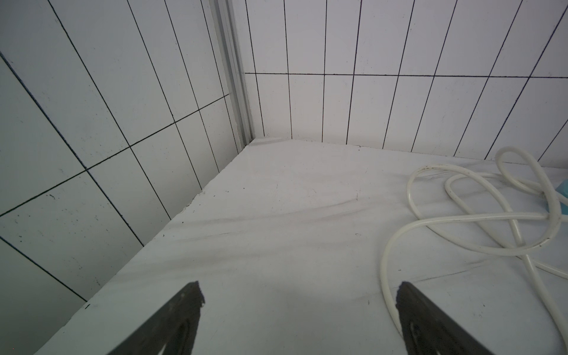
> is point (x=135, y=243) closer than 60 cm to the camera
yep
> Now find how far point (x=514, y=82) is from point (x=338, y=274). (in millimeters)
approx. 384 mm
